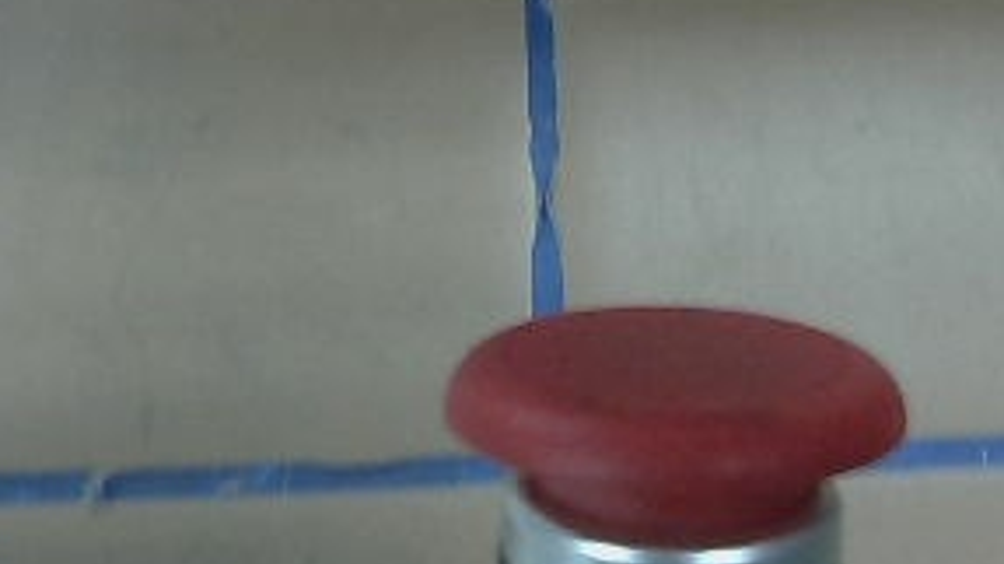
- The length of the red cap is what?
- Around 3.7 cm
